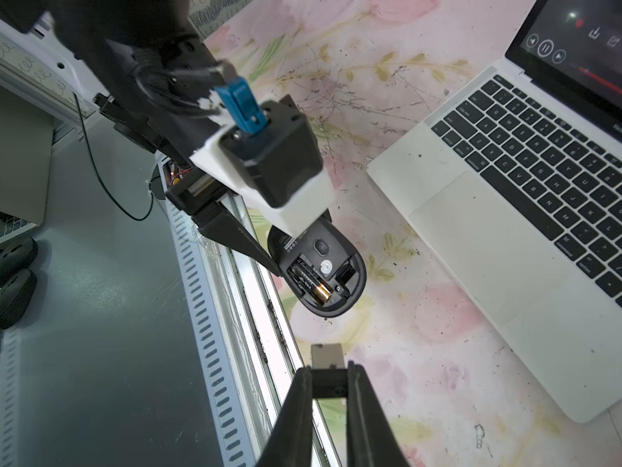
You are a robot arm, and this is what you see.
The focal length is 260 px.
Q: In 3D, how far are the fingertips from the laptop at pixel x=545, y=181? Tell me briefly.
A: About 12.1 in from the laptop at pixel x=545, y=181.
